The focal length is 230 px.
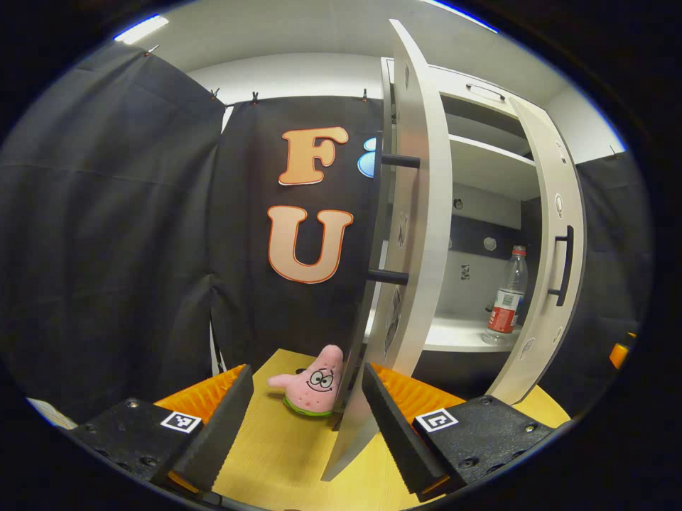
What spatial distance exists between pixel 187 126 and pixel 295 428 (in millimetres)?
1220

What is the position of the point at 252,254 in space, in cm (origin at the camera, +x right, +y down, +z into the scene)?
(-35.9, -0.6, 87.4)

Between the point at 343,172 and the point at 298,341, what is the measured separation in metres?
0.795

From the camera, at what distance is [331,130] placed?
2.766 feet

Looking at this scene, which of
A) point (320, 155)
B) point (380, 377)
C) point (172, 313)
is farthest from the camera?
point (320, 155)

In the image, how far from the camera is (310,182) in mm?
845

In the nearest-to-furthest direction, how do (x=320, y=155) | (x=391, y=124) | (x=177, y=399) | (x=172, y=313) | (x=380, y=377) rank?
(x=177, y=399) < (x=380, y=377) < (x=391, y=124) < (x=172, y=313) < (x=320, y=155)

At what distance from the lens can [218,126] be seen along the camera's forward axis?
0.800m

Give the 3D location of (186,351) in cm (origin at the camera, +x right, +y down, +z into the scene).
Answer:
(-60.6, 44.5, 67.9)

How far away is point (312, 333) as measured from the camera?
85.8 cm

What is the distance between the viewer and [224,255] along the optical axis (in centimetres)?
83.4

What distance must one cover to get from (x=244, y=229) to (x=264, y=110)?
0.713 m

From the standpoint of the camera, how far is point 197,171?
722 mm

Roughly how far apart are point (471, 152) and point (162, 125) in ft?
3.219

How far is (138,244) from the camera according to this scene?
0.503 m

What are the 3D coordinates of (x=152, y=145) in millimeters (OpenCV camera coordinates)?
(-627, -443, 488)

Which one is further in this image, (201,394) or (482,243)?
(482,243)

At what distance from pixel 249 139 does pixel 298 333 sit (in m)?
1.016

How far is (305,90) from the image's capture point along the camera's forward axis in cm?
86.1

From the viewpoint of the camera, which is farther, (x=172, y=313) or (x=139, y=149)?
(x=172, y=313)

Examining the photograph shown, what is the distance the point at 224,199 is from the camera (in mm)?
828

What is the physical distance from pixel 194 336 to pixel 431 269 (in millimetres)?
946

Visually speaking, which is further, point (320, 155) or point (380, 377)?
point (320, 155)
